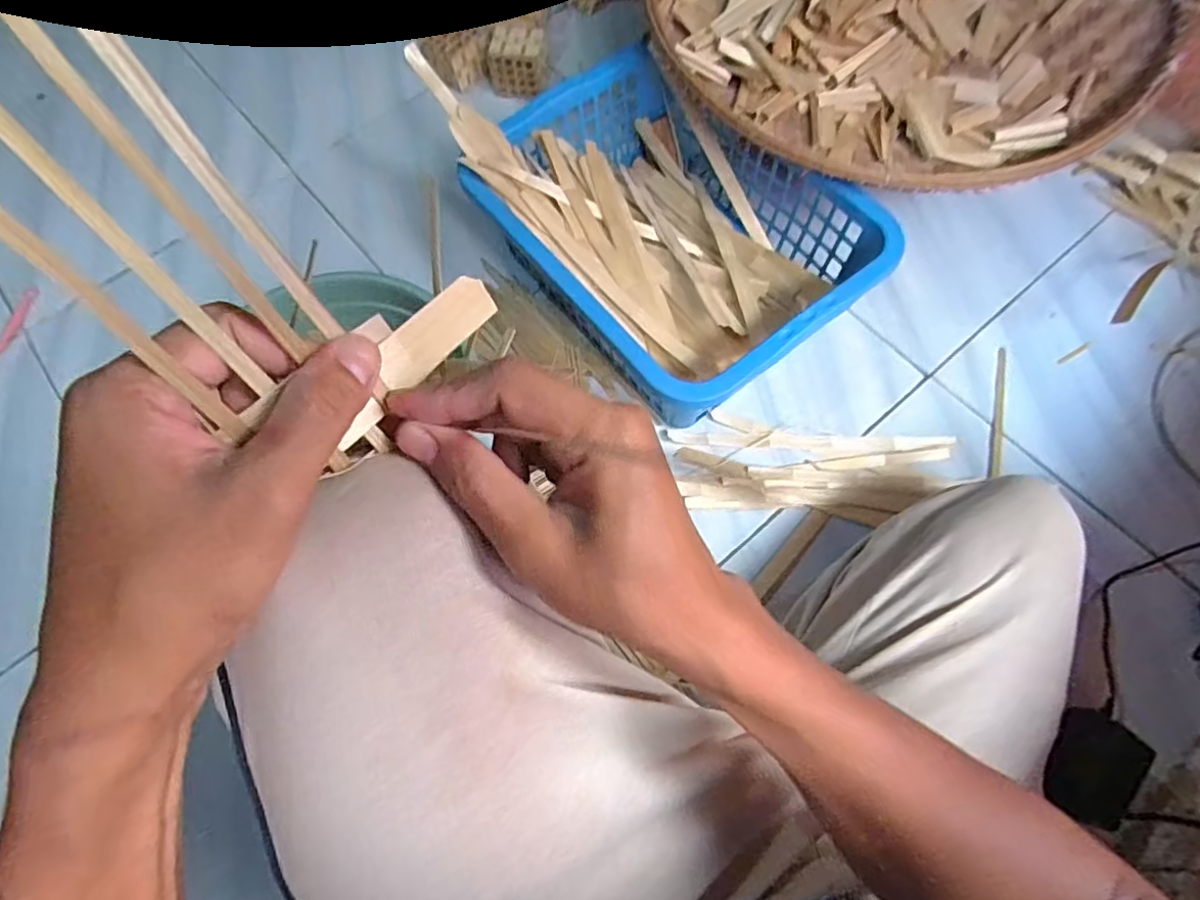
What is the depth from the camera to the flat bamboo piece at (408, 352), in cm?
23.7
